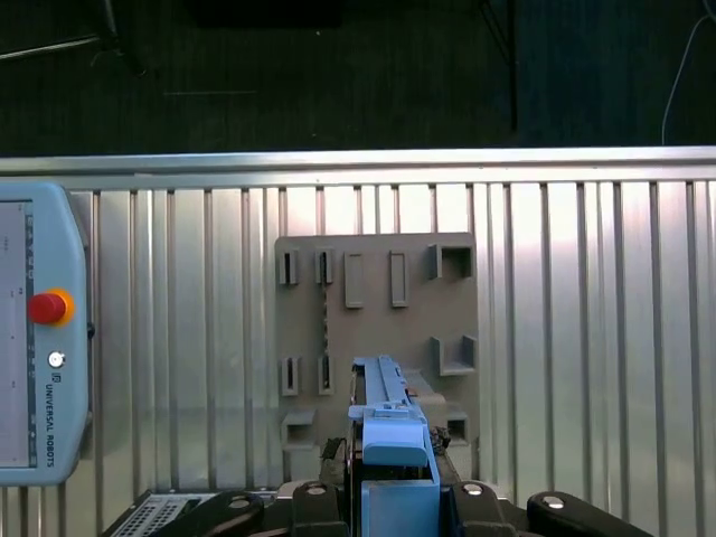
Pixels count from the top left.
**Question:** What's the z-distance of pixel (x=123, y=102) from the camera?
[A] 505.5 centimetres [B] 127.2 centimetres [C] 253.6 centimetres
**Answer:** B

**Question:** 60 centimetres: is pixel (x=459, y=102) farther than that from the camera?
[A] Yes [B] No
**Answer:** A

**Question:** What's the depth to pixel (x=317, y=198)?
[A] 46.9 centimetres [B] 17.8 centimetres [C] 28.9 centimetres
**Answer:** A

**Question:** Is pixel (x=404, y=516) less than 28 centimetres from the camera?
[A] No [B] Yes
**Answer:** B

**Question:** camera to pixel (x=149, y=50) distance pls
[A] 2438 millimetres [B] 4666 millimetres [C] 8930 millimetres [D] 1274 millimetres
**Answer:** D

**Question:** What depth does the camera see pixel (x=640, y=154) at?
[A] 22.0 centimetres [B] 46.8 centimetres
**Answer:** B

